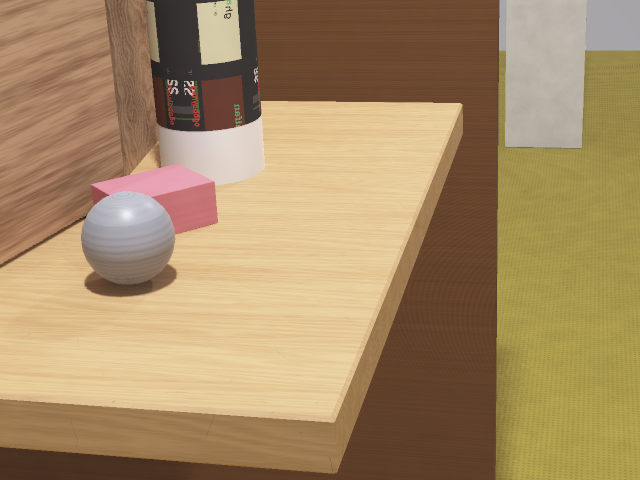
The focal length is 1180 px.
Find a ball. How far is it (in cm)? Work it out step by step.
Location: (128, 238)
Opposite edges: (81, 238), (174, 238)
Apparent size = 174 - 81 = 93 px
True size ≈ 5.1 cm
Depth = focal length · true size / apparent size = 1180 · 5.1 / 93 = 64.7 cm
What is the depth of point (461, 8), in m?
1.24
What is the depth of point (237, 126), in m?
0.83
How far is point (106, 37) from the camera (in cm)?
78.5
